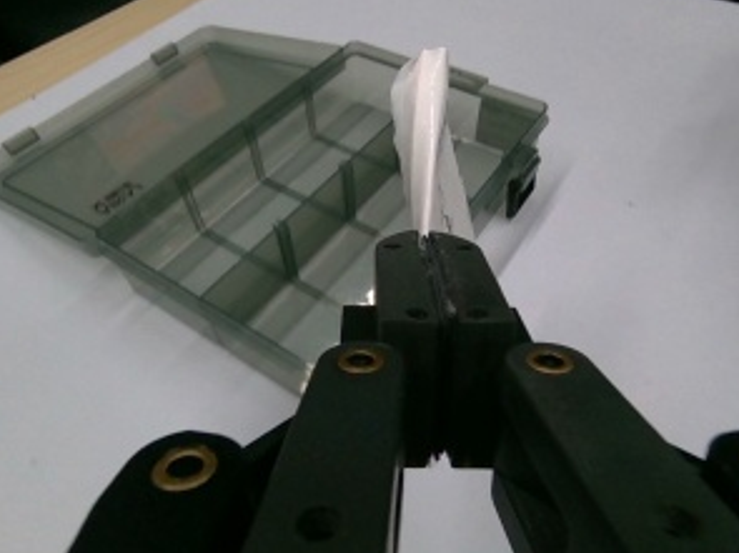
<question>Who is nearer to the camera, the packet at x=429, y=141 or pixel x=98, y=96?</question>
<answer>the packet at x=429, y=141</answer>
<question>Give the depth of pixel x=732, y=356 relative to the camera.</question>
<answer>approx. 235 millimetres</answer>
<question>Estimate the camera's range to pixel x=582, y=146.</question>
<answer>approx. 330 millimetres</answer>
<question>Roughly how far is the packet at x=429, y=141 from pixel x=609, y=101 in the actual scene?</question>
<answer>approx. 289 millimetres</answer>
